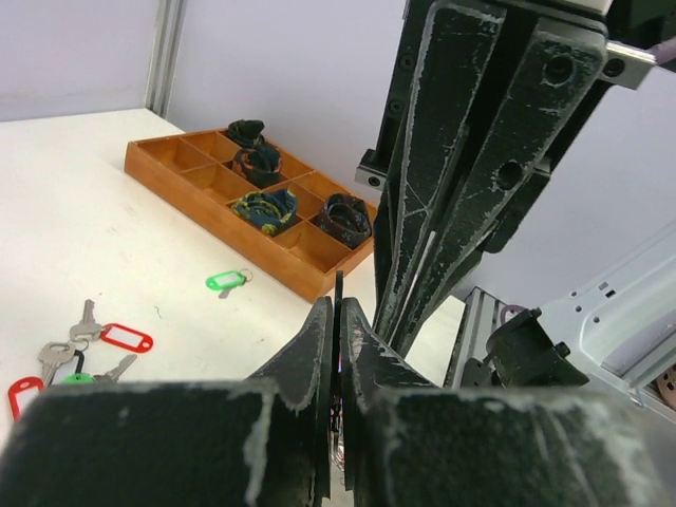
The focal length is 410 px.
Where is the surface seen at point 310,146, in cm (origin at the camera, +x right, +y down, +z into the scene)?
(-6.4, -19.8, 76.5)

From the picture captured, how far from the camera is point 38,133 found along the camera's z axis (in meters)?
0.590

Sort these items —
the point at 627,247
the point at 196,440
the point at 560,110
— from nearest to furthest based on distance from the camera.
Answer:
1. the point at 196,440
2. the point at 560,110
3. the point at 627,247

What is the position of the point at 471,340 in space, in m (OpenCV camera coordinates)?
(0.189, 0.130, 0.611)

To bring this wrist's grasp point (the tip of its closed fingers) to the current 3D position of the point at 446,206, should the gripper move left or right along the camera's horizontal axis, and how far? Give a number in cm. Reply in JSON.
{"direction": "right", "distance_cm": 3.7}

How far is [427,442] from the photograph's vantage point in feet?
0.102

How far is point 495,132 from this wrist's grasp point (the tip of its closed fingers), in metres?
0.078

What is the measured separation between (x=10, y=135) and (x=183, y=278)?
0.341 metres

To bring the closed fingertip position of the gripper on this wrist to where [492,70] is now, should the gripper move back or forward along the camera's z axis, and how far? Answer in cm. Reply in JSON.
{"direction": "back", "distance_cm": 2.3}

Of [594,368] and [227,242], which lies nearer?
[594,368]

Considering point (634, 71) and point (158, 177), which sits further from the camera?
point (158, 177)

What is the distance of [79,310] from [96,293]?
0.027 metres

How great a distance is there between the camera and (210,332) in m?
0.435

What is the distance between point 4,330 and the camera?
0.348 metres

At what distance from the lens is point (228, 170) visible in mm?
624

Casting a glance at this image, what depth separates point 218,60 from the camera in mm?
769

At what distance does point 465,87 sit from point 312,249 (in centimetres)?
48.7

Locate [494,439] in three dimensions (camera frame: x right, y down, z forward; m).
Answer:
(0.011, 0.014, 0.031)

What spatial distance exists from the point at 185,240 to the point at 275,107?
34.9 cm

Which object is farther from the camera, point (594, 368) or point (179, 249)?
point (179, 249)

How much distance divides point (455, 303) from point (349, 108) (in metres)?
0.379

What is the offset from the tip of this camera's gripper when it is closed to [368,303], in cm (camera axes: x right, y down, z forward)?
(3.6, 5.3, 43.5)

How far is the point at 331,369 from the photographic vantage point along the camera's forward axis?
0.291 ft

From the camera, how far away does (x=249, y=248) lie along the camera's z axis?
54.3cm

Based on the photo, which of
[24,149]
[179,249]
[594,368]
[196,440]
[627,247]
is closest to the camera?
[196,440]

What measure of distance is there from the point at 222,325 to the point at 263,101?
18.99 inches

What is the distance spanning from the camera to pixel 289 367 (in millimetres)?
86
